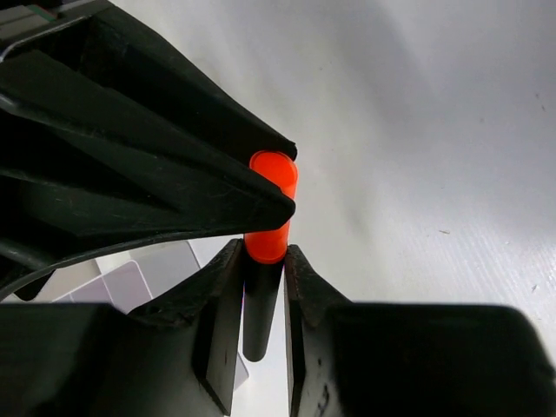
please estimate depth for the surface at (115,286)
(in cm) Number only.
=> 38.6
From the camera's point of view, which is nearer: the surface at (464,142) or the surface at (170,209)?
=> surface at (170,209)
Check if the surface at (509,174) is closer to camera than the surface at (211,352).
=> no
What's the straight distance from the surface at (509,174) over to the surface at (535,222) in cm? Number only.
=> 3.1
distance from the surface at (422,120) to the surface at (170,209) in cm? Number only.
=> 18.0
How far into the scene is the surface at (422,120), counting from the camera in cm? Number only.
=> 21.8
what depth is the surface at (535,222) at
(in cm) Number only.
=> 19.4
